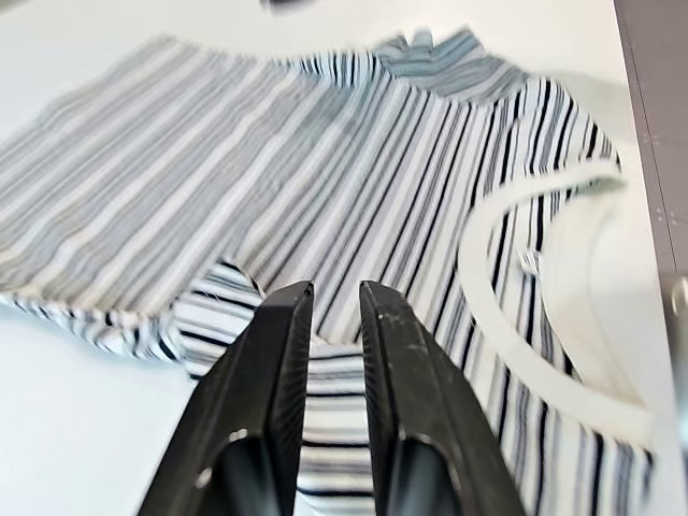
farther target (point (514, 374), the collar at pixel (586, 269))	the collar at pixel (586, 269)
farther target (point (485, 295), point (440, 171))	point (440, 171)
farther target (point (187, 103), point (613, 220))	point (187, 103)
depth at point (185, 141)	27.3 centimeters
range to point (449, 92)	31.3 centimeters
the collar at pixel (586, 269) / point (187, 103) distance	34.9 centimeters
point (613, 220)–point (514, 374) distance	13.8 centimeters
